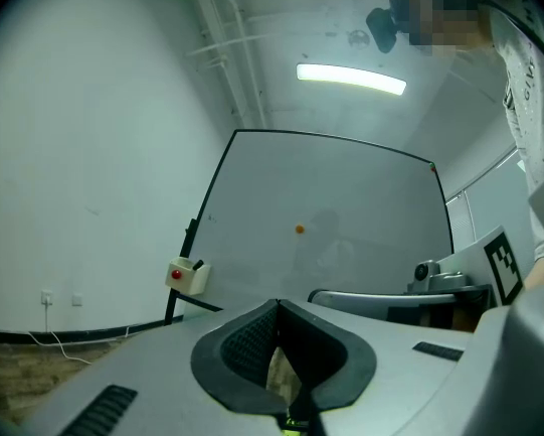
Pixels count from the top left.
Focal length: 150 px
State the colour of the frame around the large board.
The frame around the large board is black.
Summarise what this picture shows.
A wide-angle view over a dark gripper and a pale surface shows a large framed whiteboard in a white-walled room, with a person partly visible at the upper right.
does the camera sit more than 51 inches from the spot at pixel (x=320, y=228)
No
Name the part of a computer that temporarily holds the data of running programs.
RAM (random-access memory)
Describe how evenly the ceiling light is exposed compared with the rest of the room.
Light overexposed, room dimmer
